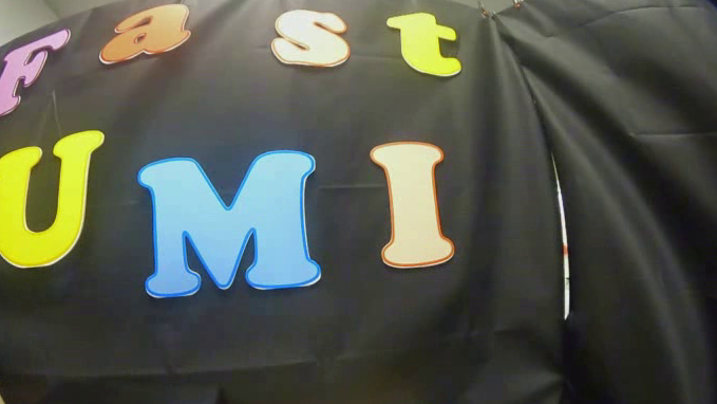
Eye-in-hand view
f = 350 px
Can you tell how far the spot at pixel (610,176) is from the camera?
65 centimetres
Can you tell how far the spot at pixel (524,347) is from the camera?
71 centimetres
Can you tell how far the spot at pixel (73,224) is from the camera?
50 centimetres
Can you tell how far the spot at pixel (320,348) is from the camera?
61 centimetres
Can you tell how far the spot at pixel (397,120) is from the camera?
75 centimetres
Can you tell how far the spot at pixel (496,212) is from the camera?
78 centimetres
